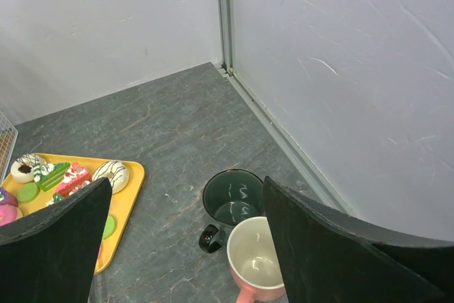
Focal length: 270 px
If someone wants the gripper to touch the dark-green mug at pixel column 232, row 196, which way, right or left, should they move it in the camera's view?
=> right
To line up the gripper with the pink mug at pixel column 252, row 257, which way, left or right, should the pink mug at pixel column 252, row 257 be moved in the camera's view?
=> left
If you push the pink mug at pixel column 252, row 257 sideways from its left side, as seen from the camera, does it move toward the gripper or away from the gripper?
=> away from the gripper
